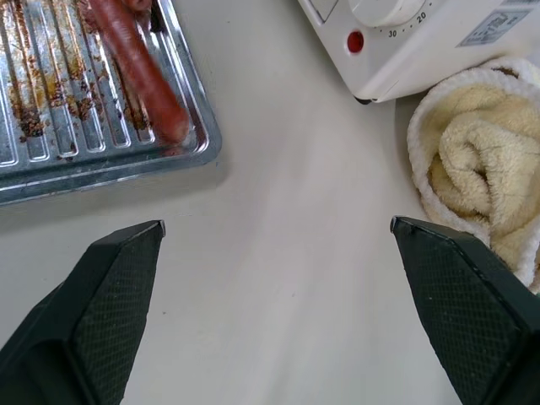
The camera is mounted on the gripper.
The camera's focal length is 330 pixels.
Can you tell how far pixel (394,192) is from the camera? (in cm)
23.7
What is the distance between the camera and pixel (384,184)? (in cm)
23.7
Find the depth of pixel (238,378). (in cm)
16.0
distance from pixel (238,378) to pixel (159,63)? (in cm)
17.8
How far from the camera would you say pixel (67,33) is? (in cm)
17.9
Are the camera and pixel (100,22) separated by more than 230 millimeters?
no
